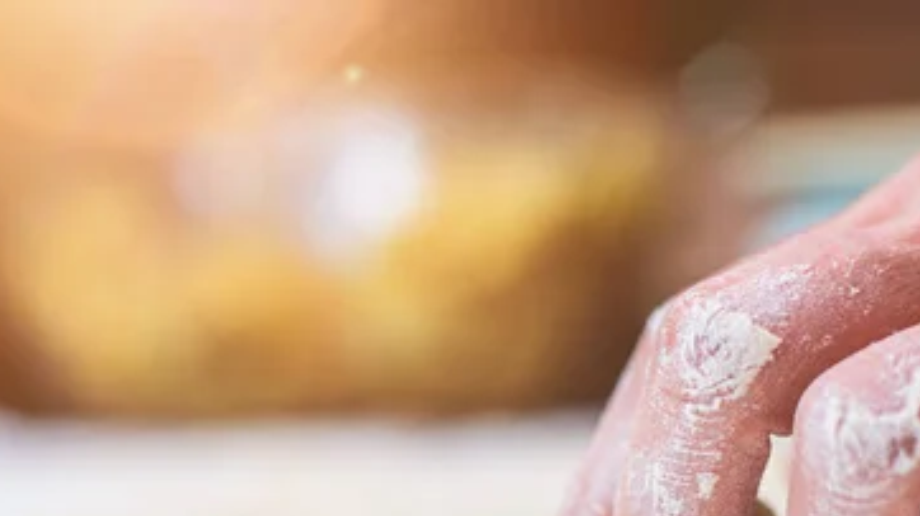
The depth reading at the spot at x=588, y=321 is 29.2 inches.
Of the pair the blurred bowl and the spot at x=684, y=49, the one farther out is the spot at x=684, y=49.
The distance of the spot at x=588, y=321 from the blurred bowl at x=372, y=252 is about 3.1 inches.
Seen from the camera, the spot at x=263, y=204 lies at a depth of 29.3 inches.
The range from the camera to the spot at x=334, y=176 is 28.7 inches.
